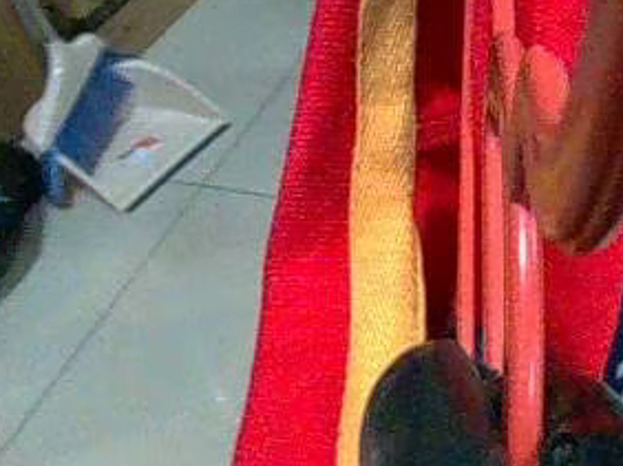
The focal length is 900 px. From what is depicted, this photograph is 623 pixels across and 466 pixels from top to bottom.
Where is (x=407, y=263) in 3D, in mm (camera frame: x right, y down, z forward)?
(16, 5, 148)

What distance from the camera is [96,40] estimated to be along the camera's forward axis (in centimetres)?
134.9

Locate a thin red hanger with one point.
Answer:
(518, 270)

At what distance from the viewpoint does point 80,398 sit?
1.05 meters

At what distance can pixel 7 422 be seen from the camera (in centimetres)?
106.0

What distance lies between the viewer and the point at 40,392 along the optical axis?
1077 millimetres

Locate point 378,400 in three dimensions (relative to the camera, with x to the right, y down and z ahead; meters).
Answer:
(0.006, 0.015, 0.080)

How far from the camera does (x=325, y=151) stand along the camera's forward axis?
0.16 m

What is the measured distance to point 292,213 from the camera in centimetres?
16.6

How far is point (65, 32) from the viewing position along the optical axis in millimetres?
1431

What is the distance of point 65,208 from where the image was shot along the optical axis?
1.30 metres
